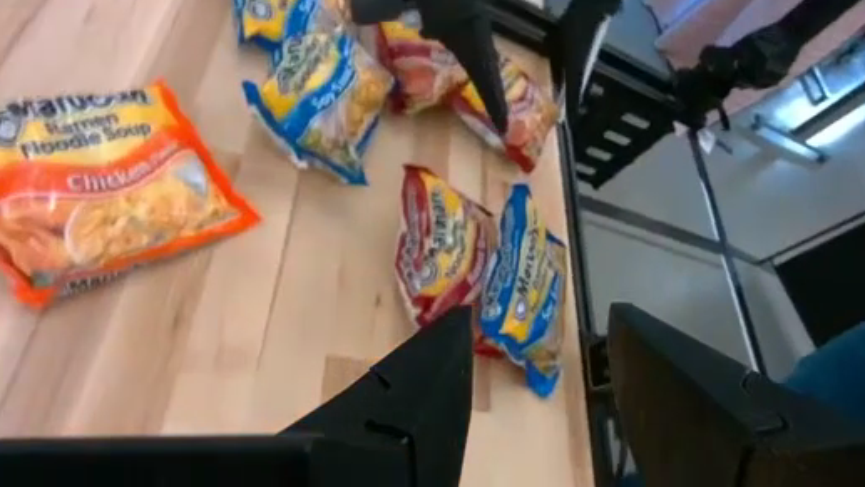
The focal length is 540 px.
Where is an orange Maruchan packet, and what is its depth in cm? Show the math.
Position in the image: (96, 193)
Edge pixels: (68, 96), (130, 268)
Apparent size = sqrt((130 - 68)**2 + (268 - 96)**2) = 183 px
Actual size ~ 10.9 cm
Distance from the camera = focal length * actual size / apparent size = 540 * 10.9 / 183 = 32.2 cm
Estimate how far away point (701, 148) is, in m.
2.878
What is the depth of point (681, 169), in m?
2.647
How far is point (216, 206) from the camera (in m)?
0.374
